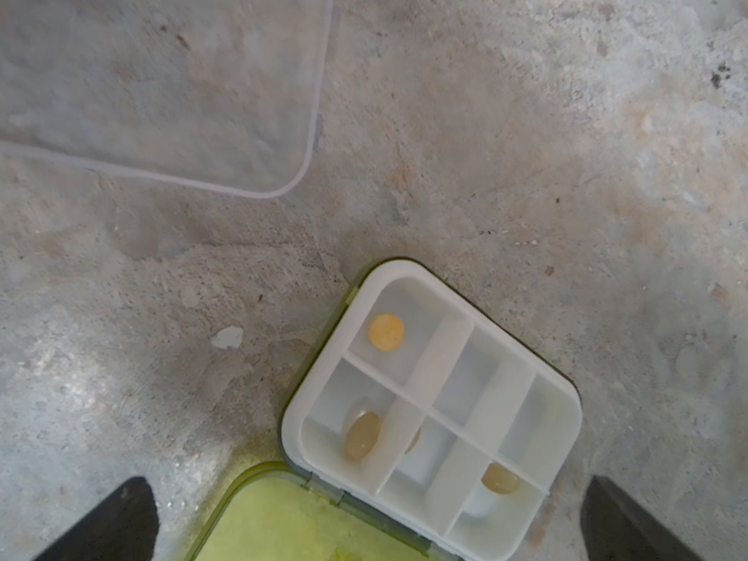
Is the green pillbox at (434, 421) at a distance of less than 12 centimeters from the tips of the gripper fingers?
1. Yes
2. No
1
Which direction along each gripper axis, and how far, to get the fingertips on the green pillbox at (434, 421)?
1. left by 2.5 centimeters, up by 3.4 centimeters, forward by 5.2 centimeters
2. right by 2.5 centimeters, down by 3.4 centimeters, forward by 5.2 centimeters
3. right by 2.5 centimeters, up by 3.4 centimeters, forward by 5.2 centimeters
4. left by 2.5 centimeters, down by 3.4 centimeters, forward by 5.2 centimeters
2
